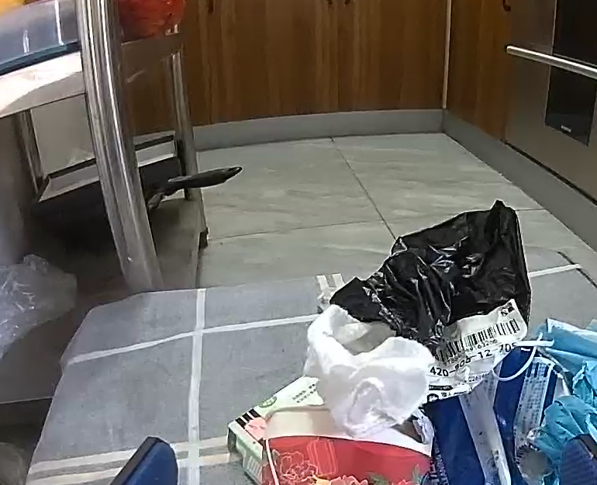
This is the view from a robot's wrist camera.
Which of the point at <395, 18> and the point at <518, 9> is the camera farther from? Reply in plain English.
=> The point at <395, 18> is more distant.
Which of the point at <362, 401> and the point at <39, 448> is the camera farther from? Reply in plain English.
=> The point at <39, 448> is more distant.
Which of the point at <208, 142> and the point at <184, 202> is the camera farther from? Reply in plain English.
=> The point at <208, 142> is more distant.
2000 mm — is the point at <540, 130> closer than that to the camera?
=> yes
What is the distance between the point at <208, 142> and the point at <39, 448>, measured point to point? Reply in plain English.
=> 1522 mm
